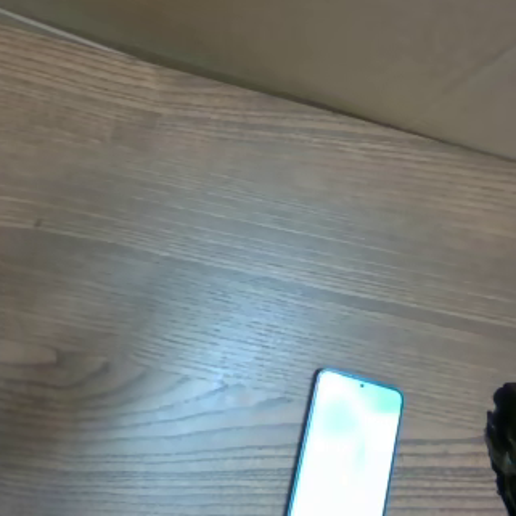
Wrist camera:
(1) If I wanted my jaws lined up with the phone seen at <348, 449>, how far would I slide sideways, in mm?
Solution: Probably 107 millimeters right.
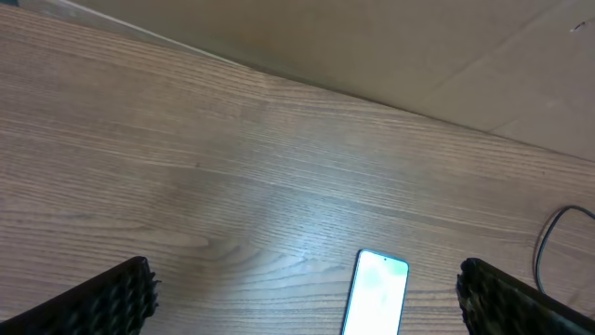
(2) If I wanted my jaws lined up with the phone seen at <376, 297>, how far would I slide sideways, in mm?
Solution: Probably 107 millimeters right.
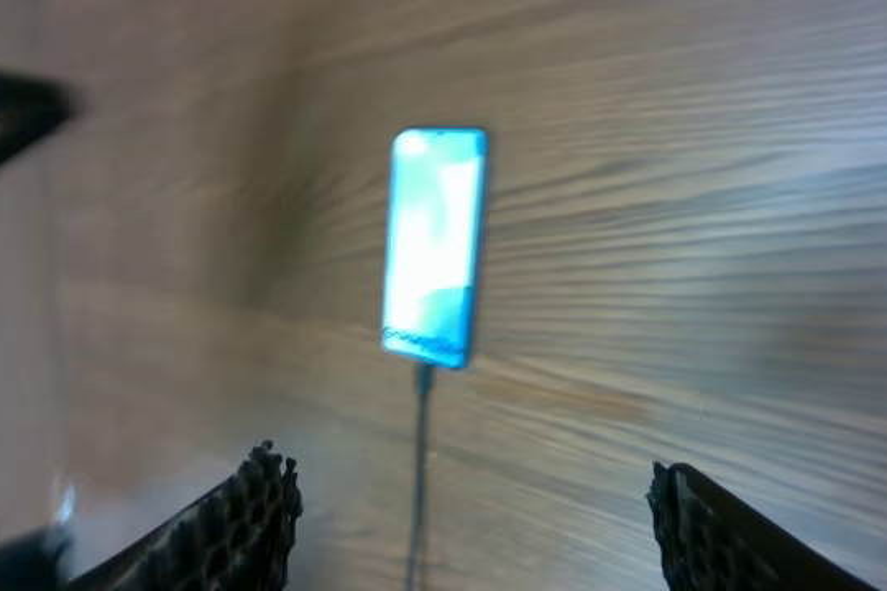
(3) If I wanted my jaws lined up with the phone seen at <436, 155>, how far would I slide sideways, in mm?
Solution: Probably 34 millimeters left.
